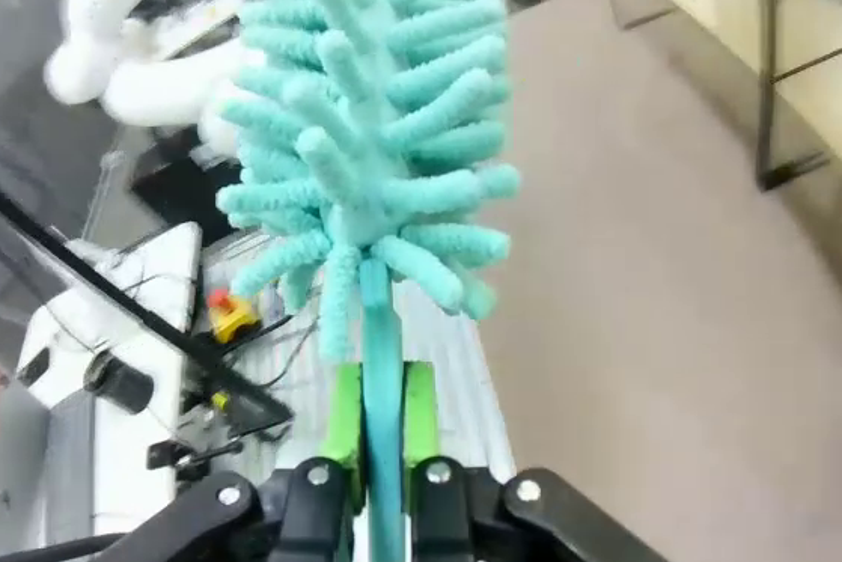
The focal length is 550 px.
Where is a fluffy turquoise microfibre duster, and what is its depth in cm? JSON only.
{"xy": [371, 130], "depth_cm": 11.1}
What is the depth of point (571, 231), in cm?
64.3
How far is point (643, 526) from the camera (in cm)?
42.0
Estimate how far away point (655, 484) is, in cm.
43.6
